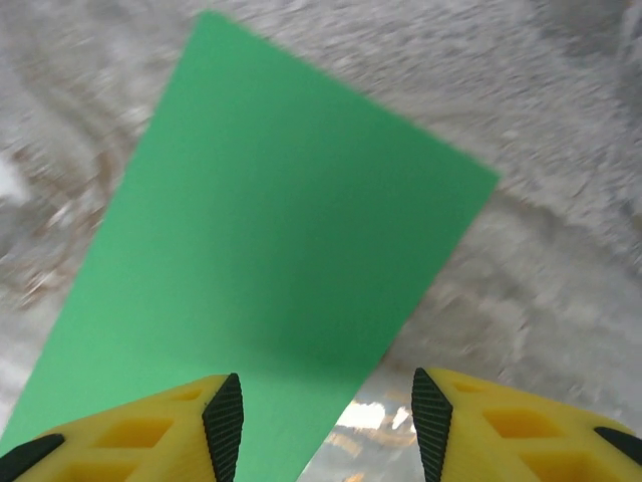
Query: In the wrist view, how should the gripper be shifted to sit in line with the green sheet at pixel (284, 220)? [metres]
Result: left 0.012 m; up 0.029 m
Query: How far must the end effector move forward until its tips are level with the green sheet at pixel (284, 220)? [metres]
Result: 0.037 m
